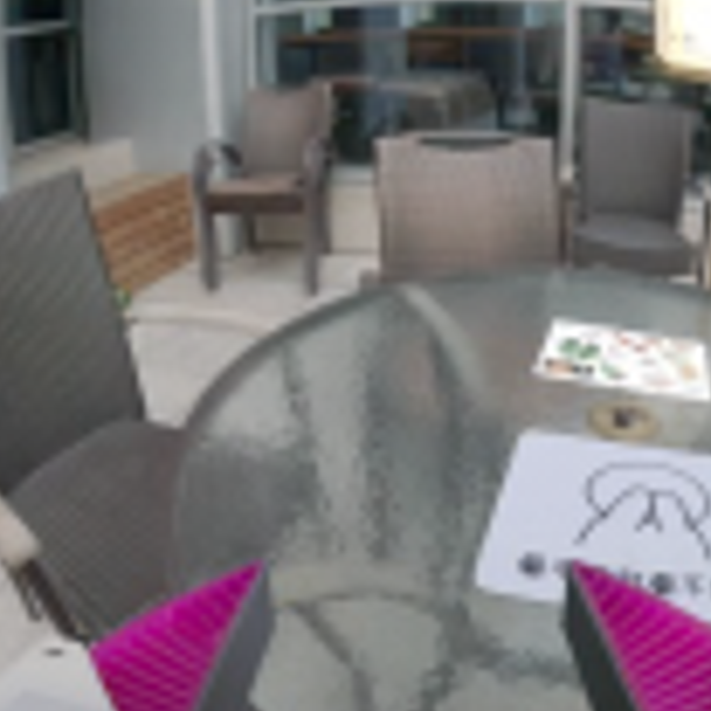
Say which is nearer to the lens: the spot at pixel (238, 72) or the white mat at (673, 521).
The white mat at (673, 521).
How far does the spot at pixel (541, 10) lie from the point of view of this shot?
2.66 meters.
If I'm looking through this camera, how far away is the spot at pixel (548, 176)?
1.55 meters.
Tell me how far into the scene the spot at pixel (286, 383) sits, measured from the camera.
0.70 meters.
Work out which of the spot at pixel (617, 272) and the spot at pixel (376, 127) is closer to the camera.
The spot at pixel (617, 272).
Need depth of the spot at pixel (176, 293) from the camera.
3.06 meters.
